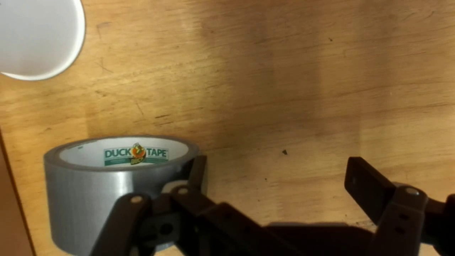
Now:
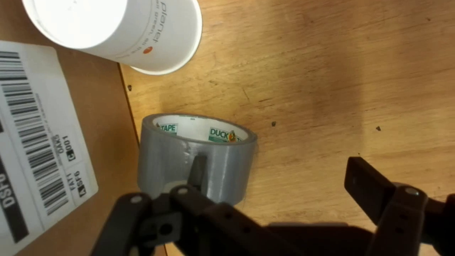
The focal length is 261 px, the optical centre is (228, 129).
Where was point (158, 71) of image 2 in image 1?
[31, 76]
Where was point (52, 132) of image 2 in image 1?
out of view
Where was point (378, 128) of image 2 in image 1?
[284, 151]
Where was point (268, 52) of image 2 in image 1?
[164, 62]
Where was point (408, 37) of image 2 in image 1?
[312, 56]
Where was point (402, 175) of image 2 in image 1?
[309, 202]
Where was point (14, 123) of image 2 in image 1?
out of view
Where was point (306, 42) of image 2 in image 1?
[206, 53]
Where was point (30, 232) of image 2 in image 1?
out of view
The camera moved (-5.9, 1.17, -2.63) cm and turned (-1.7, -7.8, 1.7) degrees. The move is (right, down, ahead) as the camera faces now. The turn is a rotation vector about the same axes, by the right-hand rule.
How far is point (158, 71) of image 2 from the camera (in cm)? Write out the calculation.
Same point in image 1: (31, 76)
Lens distortion: small
Corrected for the turn = (31, 76) rotated by (1.7, 7.8, -1.7) degrees = (80, 78)
Shift in x = 80 - 158 = -78 px
Pixels from centre = 80 - 228 = -148 px
Depth = (focal length * move right - pixels from centre * move ahead) / shift = (261 * (-5.9) - (-148) * (-2.63)) / (-78) = (-1539.9 - 389.24) / (-78) = -1929.14 / (-78) = 24.7 cm
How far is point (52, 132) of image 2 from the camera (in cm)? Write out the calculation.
Same point in image 1: out of view, so can't triangulate
Estimated depth ~ 15.7 cm
